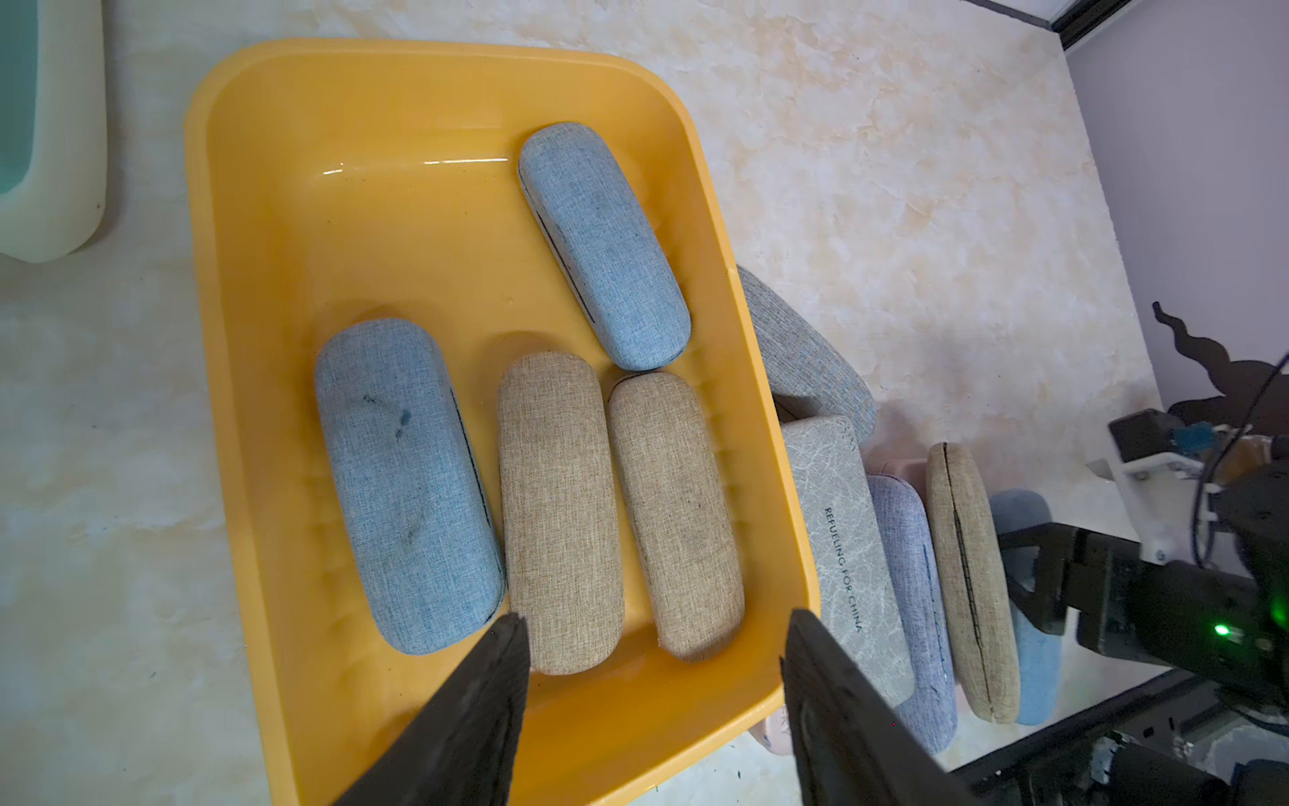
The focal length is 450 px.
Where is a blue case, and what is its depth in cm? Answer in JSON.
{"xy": [597, 230], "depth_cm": 27.2}
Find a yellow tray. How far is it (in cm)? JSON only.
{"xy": [360, 211], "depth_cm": 26.8}
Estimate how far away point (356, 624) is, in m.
0.225
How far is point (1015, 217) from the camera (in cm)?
49.0
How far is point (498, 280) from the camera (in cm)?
28.7
